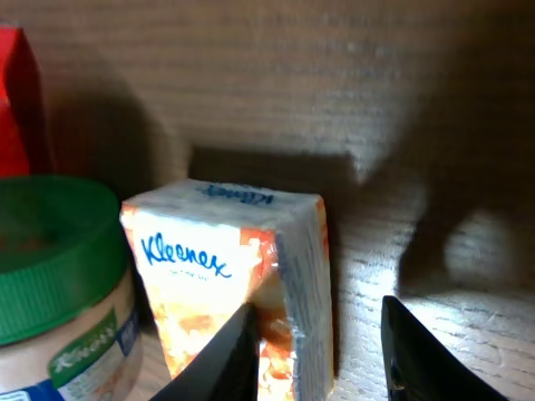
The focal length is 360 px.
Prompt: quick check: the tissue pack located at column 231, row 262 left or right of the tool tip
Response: left

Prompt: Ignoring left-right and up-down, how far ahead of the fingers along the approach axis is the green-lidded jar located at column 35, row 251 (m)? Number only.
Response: 0.015

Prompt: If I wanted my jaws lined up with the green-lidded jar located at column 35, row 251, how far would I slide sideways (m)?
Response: 0.079 left

